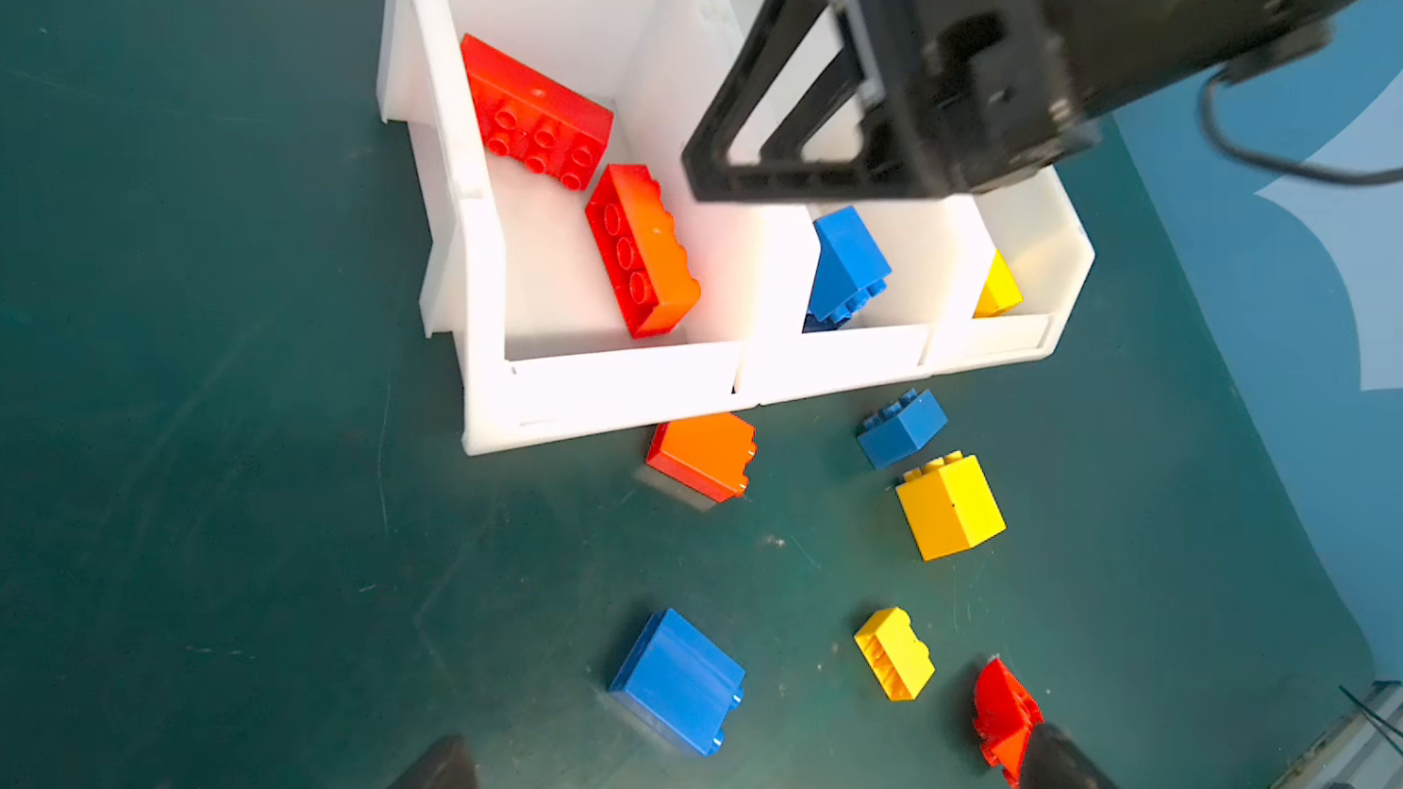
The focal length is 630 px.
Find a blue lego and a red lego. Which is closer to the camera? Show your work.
Blue lego: pixel (680, 677), depth ≈ 22.1 cm
Red lego: pixel (542, 126), depth ≈ 25.7 cm
Compare the depths: 22.1 < 25.7
Closer to the camera: blue lego
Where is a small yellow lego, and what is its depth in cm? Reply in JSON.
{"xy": [894, 653], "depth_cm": 27.3}
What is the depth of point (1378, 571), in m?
0.561
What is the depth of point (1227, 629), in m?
0.447
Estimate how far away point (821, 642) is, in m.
0.272
